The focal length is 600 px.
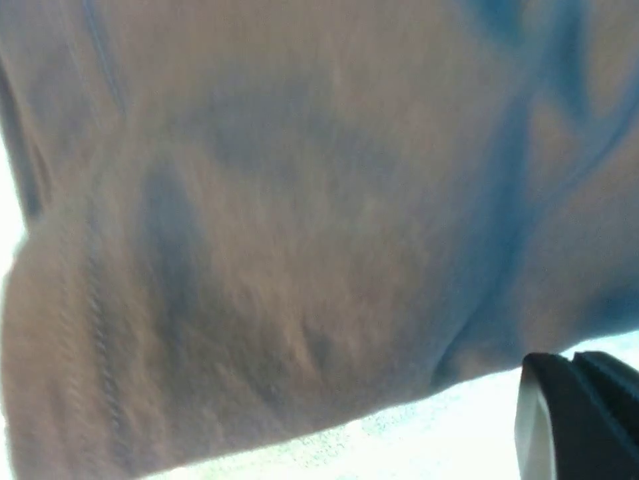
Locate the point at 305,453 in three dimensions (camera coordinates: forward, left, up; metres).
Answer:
(0.153, 0.003, -0.054)

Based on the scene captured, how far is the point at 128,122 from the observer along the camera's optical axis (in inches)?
5.62

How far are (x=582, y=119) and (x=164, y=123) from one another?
0.321 ft

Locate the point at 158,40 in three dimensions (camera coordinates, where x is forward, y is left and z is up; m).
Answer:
(0.138, 0.036, 0.045)

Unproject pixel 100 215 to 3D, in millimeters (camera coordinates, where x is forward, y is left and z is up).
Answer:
(145, 52, 6)

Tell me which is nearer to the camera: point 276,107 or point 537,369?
point 537,369

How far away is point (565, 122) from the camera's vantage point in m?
0.140

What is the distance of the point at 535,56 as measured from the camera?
139 millimetres

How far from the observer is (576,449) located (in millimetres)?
87

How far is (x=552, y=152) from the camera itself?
141 mm

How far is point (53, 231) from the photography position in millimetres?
146

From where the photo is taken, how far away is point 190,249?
0.147 meters

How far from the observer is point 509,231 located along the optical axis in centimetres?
14.4

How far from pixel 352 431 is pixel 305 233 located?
53mm

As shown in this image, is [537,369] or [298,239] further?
[298,239]

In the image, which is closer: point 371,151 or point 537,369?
point 537,369

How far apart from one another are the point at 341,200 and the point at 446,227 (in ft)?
0.084

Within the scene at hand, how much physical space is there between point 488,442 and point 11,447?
0.393 ft

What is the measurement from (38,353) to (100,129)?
0.056m

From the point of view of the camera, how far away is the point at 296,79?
14.0 cm
